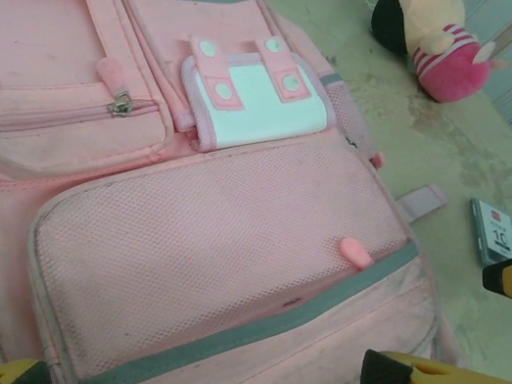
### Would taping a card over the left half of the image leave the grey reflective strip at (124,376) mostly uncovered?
no

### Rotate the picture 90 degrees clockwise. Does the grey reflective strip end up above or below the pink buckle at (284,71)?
above

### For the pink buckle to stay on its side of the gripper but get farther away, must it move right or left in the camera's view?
right

